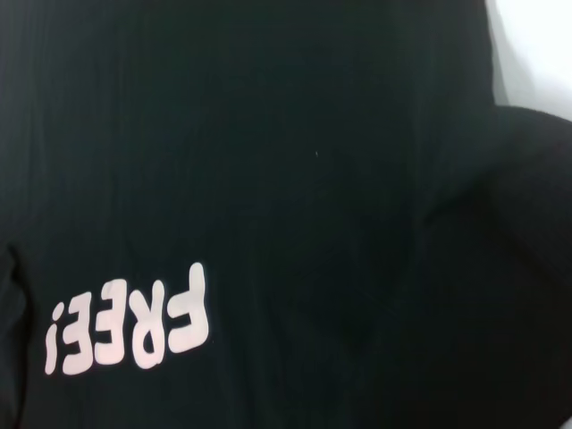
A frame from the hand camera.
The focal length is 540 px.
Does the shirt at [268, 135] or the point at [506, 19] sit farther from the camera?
shirt at [268, 135]
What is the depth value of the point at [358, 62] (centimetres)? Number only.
26.8
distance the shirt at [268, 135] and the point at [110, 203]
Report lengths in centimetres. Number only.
15.7
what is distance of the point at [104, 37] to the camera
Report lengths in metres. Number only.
0.455
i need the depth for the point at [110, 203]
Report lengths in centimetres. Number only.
39.6
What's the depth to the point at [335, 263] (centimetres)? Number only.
25.3
